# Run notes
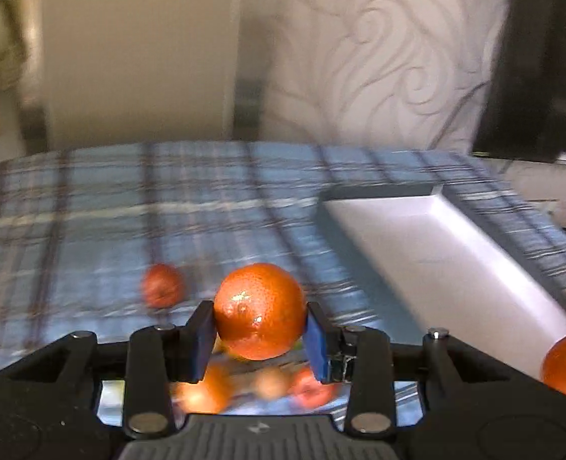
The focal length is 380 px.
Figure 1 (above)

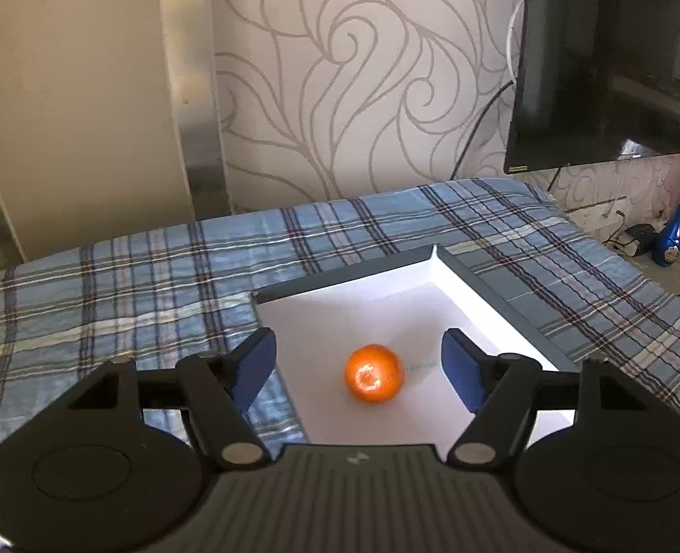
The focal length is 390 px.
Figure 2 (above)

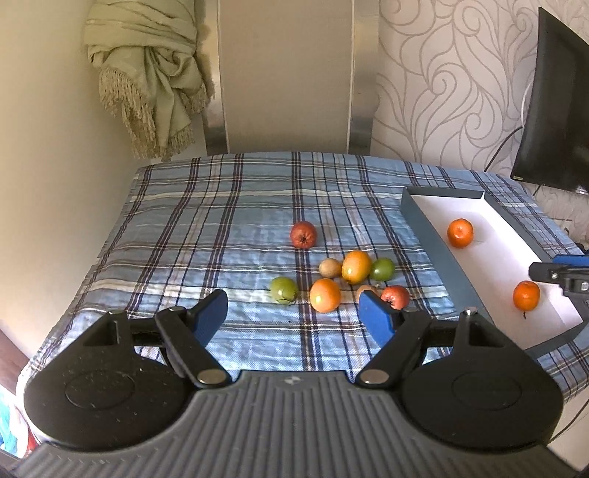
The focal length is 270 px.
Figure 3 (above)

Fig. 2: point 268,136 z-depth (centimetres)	53.4
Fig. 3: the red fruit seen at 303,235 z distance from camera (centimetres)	33.3
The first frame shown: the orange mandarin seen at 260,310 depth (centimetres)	12.5
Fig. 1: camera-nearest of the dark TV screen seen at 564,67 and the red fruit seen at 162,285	red fruit
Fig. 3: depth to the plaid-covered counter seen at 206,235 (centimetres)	36.7
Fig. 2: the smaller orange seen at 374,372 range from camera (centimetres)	24.6
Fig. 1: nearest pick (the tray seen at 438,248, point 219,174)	tray seen at 438,248
